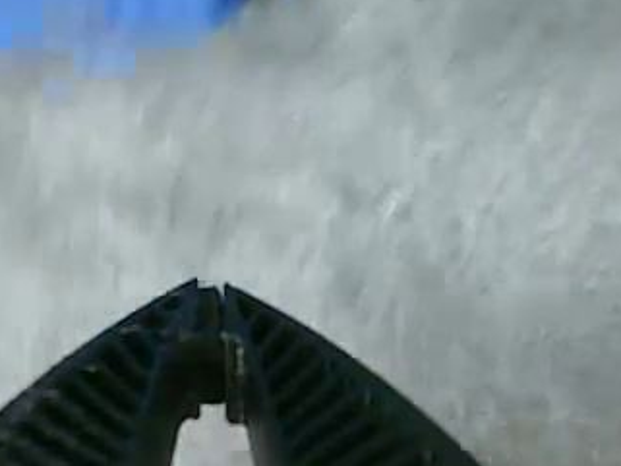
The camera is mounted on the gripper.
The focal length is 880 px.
[request] Need the camera-distance difference: the spot at (105,275) minus the spot at (575,10).
[reply] Depth difference is 1.3 inches.
[request] Please report the distance between the lens and the spot at (600,49).
[reply] Roughly 6.4 inches from the viewpoint.
[request] From the camera, how far is the spot at (449,263)?
[reply] Depth: 7.6 inches.
[request] What's the distance from my viewpoint to the spot at (356,318)?
[reply] It's about 7.9 inches away.
[request] Measure the straight-line distance from the spot at (600,49) to the spot at (356,318).
[reply] Roughly 3.1 inches.
[request] Taking depth into account, what's the distance between the spot at (449,263) and the spot at (575,10)?
[reply] Just about 2.4 inches.
[request] Does the gap between the lens and the spot at (469,229) exceed 5 inches? Return a boolean.
[reply] true
[request] How far is the spot at (443,374) from the spot at (469,229)?
[reply] Around 1.5 inches.
